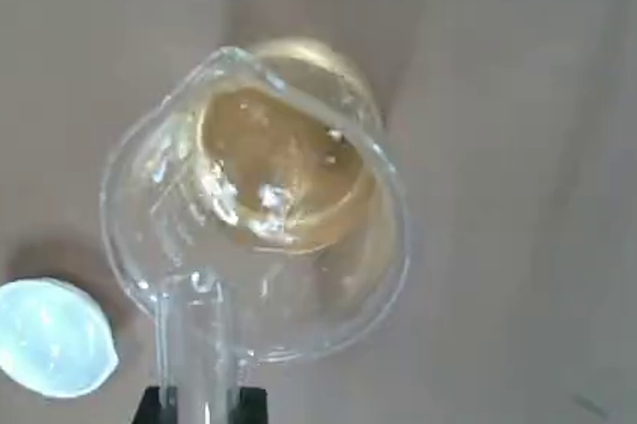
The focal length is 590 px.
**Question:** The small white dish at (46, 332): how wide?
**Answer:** 7 cm.

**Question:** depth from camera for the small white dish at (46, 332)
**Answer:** 28 cm.

